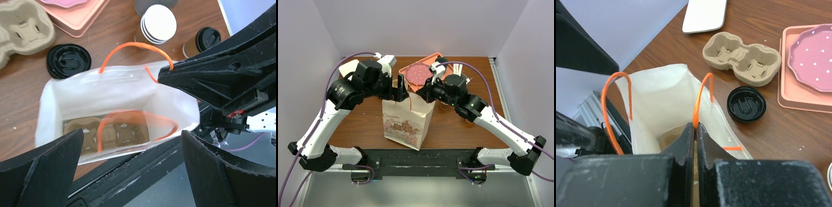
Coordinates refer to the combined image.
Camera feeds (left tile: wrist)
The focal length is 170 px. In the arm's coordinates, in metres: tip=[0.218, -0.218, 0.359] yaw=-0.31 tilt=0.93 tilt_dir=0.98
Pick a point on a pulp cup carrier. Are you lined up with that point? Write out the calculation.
Pulp cup carrier: at (116, 133)
Going straight down, the gripper lands at: (94, 119)
Error right in the picture ≈ 0.058 m
Error up in the picture ≈ -0.041 m
Picture right, in the arm's axes = (cos(yaw), sin(yaw)) = (cos(-0.31), sin(-0.31)) = (0.952, -0.305)
Picture up, in the arm's axes = (-sin(yaw), cos(yaw)) = (0.305, 0.952)
Move = error right × picture right + error up × picture up = 0.058 × (0.952, -0.305) + (-0.041) × (0.305, 0.952) = (0.043, -0.057) m
Goal = tip + move = (0.218, -0.218) + (0.043, -0.057) = (0.261, -0.275) m
Length of the move = √(0.043² + (-0.057)²) = 0.071 m
Lined up (within 0.02 m)? 0.071 ≥ 0.02, so no
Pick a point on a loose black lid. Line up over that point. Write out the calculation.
Loose black lid: at (68, 61)
Going straight down, the gripper lands at: (94, 119)
Error right in the picture ≈ -0.067 m
Error up in the picture ≈ 0.140 m
Picture right, in the arm's axes = (cos(yaw), sin(yaw)) = (cos(-0.31), sin(-0.31)) = (0.952, -0.305)
Picture up, in the arm's axes = (-sin(yaw), cos(yaw)) = (0.305, 0.952)
Move = error right × picture right + error up × picture up = -0.067 × (0.952, -0.305) + 0.140 × (0.305, 0.952) = (-0.021, 0.154) m
Goal = tip + move = (0.218, -0.218) + (-0.021, 0.154) = (0.197, -0.064) m
Length of the move = √((-0.021)² + 0.154²) = 0.155 m
Lined up before moving (within 0.02 m)? 0.155 ≥ 0.02, so no
